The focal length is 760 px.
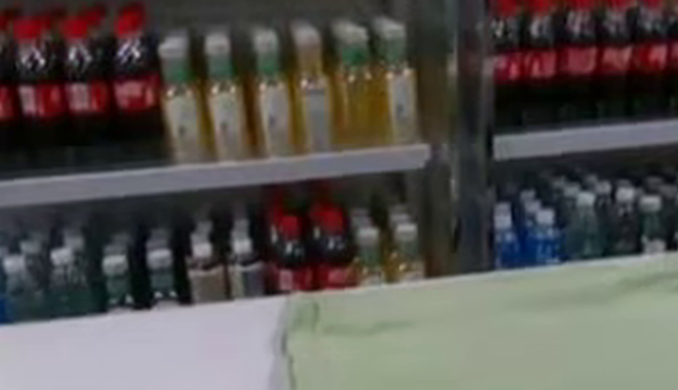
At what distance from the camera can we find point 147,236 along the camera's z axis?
4.767 feet

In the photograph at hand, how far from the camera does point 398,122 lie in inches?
51.96

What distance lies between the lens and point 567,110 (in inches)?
53.92

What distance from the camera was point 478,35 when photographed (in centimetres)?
117.9

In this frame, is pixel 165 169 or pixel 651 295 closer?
pixel 651 295

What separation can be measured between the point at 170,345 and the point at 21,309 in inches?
37.72

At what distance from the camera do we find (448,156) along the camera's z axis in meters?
1.260

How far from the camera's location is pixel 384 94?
1.316 meters

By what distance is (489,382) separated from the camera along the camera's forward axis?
0.373 metres

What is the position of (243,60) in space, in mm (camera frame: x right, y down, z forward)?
(-155, -219, 1309)

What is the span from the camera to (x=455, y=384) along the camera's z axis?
0.374m

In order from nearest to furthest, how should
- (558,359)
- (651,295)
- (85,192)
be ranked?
(558,359) → (651,295) → (85,192)

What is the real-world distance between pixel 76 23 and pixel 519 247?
32.99 inches

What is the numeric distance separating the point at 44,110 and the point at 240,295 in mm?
427

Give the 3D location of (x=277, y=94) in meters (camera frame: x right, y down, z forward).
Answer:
(-0.098, -0.162, 1.290)

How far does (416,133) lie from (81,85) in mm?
545

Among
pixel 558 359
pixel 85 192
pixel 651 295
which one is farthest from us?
pixel 85 192

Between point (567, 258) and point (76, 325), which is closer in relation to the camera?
point (76, 325)

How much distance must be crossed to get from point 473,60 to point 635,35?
37.5 centimetres

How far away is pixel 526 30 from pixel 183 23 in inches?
25.84

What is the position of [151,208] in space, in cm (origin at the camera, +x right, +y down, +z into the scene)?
(-36.2, 3.1, 152.4)

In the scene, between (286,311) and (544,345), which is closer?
(544,345)

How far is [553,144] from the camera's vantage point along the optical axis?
1.334m
